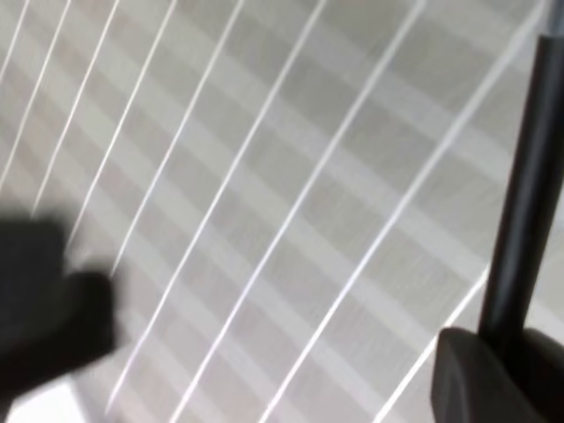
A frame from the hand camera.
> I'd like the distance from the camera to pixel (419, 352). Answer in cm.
24.3 centimetres.
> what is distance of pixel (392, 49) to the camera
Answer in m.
0.246 metres.
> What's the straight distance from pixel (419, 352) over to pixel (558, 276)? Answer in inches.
2.6 inches.
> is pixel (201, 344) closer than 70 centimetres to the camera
Yes.
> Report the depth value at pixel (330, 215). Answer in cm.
26.6 centimetres.
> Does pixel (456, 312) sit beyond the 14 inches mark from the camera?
No.
